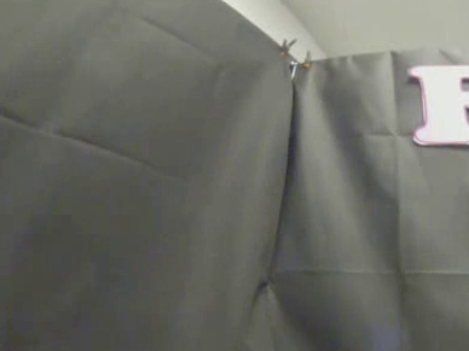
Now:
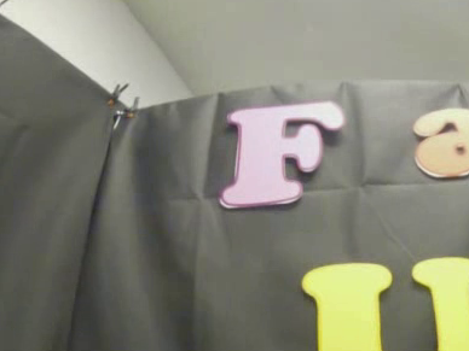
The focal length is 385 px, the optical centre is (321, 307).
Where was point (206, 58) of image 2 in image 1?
[340, 23]
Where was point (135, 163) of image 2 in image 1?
[324, 104]
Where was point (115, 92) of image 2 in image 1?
[285, 45]
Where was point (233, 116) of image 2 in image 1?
[413, 71]
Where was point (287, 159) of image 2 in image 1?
[467, 109]
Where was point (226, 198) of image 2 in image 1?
[419, 136]
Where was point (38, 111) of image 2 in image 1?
[230, 52]
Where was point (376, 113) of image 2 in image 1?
out of view
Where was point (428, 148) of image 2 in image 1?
out of view
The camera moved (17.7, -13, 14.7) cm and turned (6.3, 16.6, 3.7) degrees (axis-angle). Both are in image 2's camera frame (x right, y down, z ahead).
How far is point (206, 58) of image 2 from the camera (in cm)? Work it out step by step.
Same point in image 1: (340, 23)
Lens distortion: too large to triangulate
Depth ≈ 201.4 cm
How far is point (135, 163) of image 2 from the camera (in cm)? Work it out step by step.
Same point in image 1: (324, 104)
Lens distortion: too large to triangulate
Depth ≈ 90.0 cm
